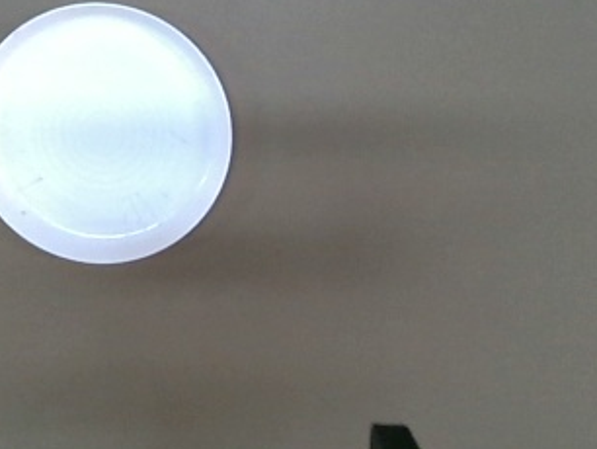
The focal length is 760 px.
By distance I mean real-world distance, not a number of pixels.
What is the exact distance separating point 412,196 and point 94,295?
247 mm

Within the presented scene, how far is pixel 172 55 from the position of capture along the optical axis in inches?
19.93

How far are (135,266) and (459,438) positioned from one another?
11.31 inches

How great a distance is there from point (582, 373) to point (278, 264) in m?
0.25

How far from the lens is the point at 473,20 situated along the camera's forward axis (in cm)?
53.4

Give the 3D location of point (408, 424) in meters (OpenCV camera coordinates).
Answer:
(0.084, 0.155, 0.615)

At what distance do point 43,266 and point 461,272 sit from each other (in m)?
0.31

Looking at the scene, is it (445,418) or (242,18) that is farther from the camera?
(445,418)

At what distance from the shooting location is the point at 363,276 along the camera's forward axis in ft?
1.90

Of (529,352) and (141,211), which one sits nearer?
(141,211)

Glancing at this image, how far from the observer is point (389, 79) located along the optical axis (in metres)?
0.54

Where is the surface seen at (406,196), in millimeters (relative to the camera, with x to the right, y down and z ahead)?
(77, -21, 564)

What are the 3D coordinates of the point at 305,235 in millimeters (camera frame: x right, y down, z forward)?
(4, 7, 564)

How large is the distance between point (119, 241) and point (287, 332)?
14.5 centimetres

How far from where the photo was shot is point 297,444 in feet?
2.00

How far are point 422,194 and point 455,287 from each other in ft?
0.26

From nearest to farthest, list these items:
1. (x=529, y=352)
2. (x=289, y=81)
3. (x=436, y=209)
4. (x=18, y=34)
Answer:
1. (x=18, y=34)
2. (x=289, y=81)
3. (x=436, y=209)
4. (x=529, y=352)

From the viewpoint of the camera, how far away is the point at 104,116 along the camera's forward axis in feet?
1.70

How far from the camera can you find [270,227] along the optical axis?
0.56 metres

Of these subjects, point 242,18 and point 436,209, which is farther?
point 436,209

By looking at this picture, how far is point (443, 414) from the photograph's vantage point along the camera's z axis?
61.6 cm

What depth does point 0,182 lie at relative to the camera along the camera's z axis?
0.52 m

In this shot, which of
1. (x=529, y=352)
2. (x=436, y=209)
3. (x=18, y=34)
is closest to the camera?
(x=18, y=34)
